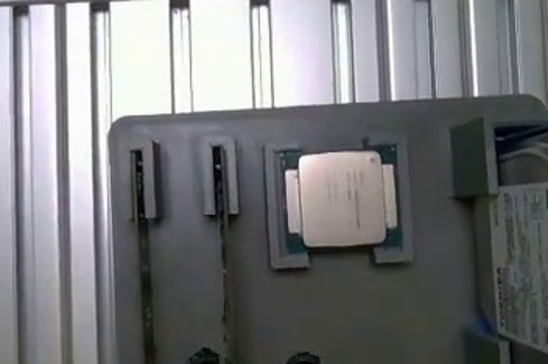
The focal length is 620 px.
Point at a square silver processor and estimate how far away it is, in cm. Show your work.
Location: (340, 182)
Edges: (340, 151), (345, 246)
Size in pixels = sqrt((345 - 340)**2 + (246 - 151)**2) = 95 px
Actual size ~ 4.2 cm
Distance = focal length * actual size / size in pixels = 620 * 4.2 / 95 = 27.4 cm
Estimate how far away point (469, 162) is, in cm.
26.6
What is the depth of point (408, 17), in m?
0.298
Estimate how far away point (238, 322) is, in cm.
28.6
